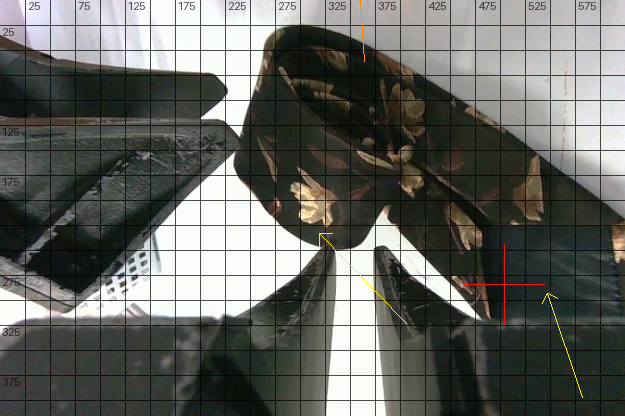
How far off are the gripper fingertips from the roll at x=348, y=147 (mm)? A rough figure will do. 42 millimeters
